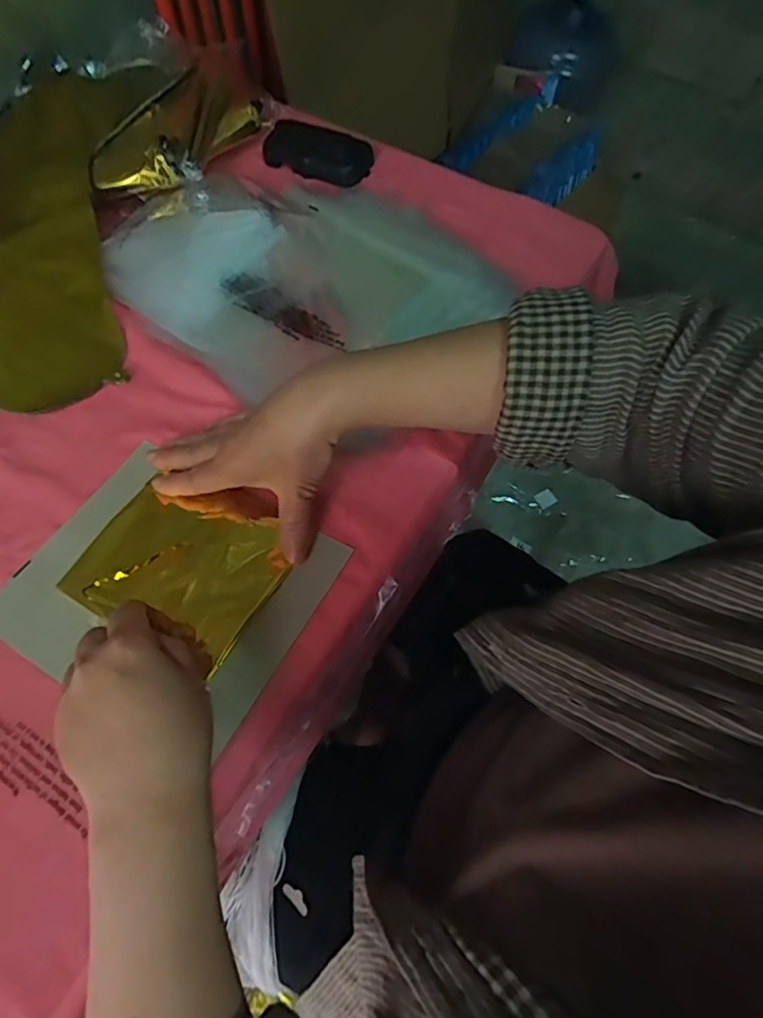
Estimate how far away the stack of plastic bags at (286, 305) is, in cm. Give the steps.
Endpoints: (104, 244), (516, 294)
Physical span ~ 35.3 cm
Span in pixels = sqrt((516 - 104)**2 + (294 - 244)**2) = 415 px
Focal length ~ 530 px
Depth = focal length * physical span / span in pixels = 530 * 35.3 / 415 = 45.1 cm
